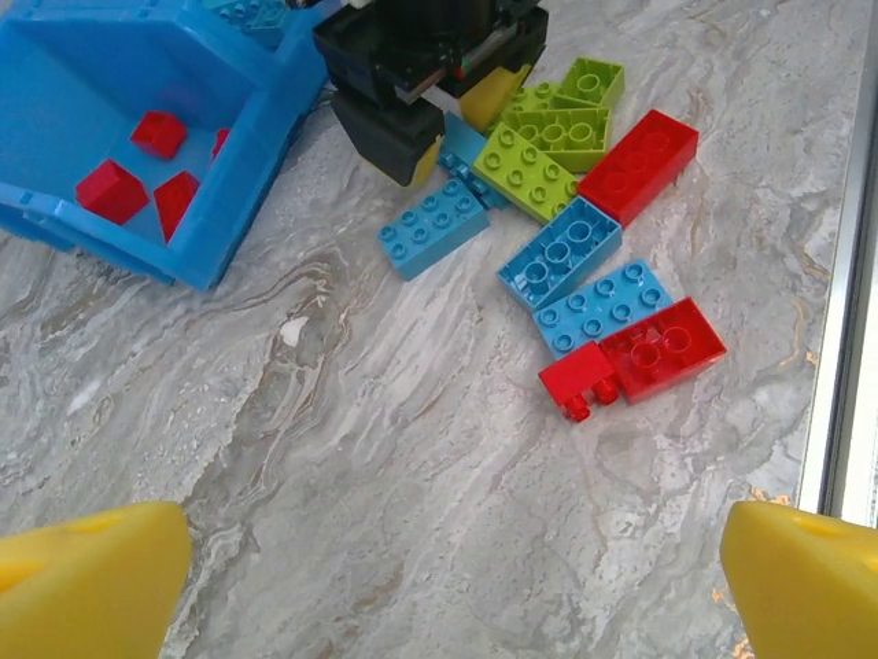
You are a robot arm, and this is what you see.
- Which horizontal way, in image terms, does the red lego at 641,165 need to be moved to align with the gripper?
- left
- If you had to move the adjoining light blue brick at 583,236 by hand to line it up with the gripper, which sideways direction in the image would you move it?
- left
